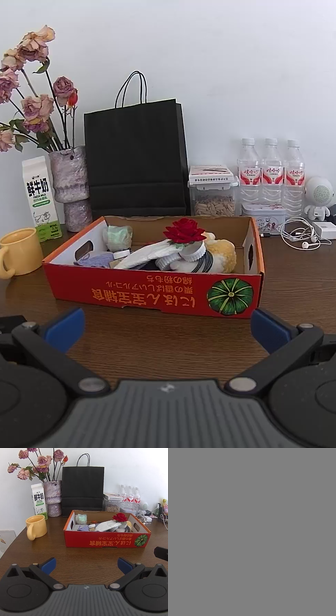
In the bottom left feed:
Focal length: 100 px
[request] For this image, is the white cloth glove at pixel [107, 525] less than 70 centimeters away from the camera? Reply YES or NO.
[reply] YES.
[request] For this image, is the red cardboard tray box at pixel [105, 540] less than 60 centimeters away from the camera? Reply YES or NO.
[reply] YES.
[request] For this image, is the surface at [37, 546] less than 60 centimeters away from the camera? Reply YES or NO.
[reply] YES.
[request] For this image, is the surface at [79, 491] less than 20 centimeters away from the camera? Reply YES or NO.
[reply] NO.
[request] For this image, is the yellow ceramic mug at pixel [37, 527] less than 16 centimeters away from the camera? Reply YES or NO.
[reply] NO.
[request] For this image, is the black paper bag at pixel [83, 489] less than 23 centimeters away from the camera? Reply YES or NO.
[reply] NO.
